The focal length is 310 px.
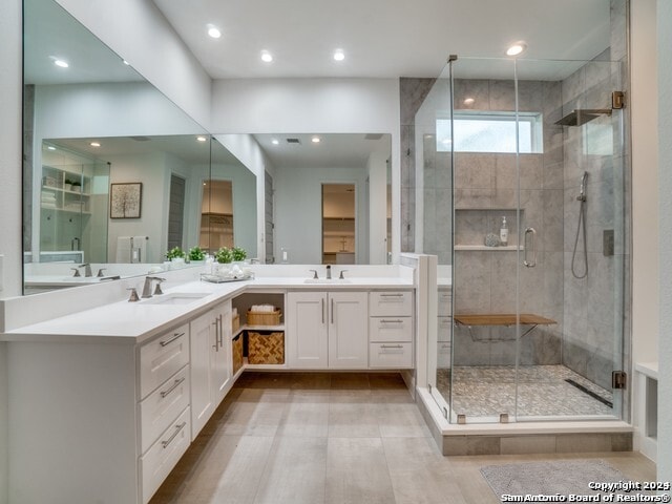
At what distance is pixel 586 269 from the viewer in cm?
255

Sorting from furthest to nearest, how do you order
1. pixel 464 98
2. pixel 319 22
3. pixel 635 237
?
pixel 464 98, pixel 319 22, pixel 635 237

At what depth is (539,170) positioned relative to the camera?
9.41 ft

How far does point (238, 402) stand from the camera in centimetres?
243

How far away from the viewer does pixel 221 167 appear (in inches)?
120

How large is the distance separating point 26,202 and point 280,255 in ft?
6.61

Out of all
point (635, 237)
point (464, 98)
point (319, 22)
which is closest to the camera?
point (635, 237)

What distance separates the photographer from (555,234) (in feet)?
9.20

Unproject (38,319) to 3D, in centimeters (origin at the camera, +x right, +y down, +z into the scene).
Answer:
(-128, 29, 135)

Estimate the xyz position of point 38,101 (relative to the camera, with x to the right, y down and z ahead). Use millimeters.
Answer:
(-1284, -650, 1354)

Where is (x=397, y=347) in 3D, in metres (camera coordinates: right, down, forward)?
(0.51, 0.79, 2.61)

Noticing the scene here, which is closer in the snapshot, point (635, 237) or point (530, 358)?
point (635, 237)

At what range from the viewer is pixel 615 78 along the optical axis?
204 centimetres

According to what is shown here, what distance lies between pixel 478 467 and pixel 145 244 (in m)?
2.41

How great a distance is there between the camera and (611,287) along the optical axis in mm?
2168

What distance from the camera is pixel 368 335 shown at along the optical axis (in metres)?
2.62

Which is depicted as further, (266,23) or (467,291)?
(467,291)

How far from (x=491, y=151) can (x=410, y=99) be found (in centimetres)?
93

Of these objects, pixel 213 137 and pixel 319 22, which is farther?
pixel 213 137

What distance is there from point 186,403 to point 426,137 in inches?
103

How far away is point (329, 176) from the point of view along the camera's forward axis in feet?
10.3

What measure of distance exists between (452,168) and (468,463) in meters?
1.84

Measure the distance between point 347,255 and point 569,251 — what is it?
1968mm
